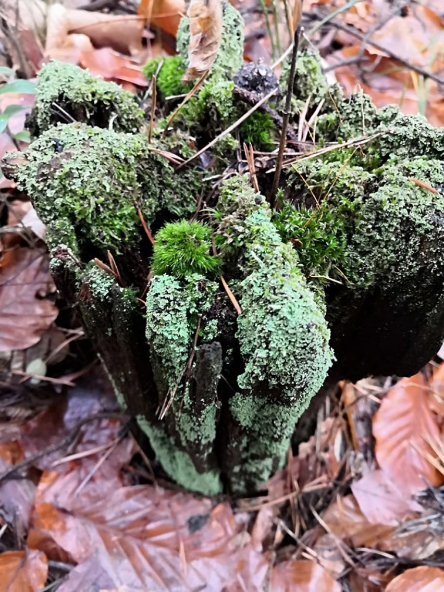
What depth would a depth sensor at the camera report for the green mossy mound at pixel [100, 186], in centimetres? Format: JSON Answer: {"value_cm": 29.1}
Depth check: which is nearer the camera, the thin dry grass stem at pixel [286, 118] or the surface at [337, 460]? Format: JSON Answer: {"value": "thin dry grass stem at pixel [286, 118]"}
Work out how far the green leafy plant at pixel [184, 250] is from the camera's viewpoint. Use centimetres. Format: JSON Answer: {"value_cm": 28.1}
Which of the scattered pine needle at pixel [231, 127] and the surface at [30, 333] is at the greater distance from the camera? Format: JSON Answer: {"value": "surface at [30, 333]"}
